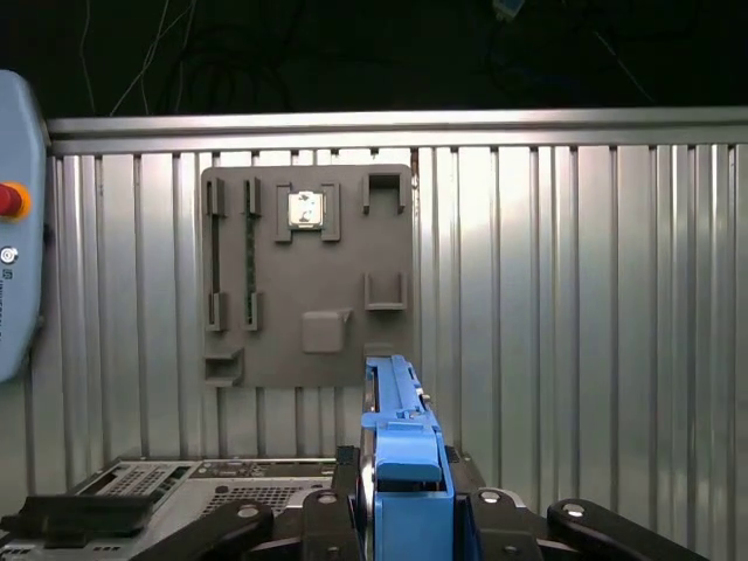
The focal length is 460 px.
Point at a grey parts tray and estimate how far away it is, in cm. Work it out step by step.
Location: (307, 246)
Edges: (306, 167), (312, 386)
Size in pixels = √((312 - 306)² + (386 - 167)²) = 219 px
Actual size ≈ 21.5 cm
Depth = focal length × actual size / size in pixels = 460 × 21.5 / 219 = 45.2 cm
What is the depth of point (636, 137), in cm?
45.8
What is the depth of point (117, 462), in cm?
45.3
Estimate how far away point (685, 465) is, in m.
0.465
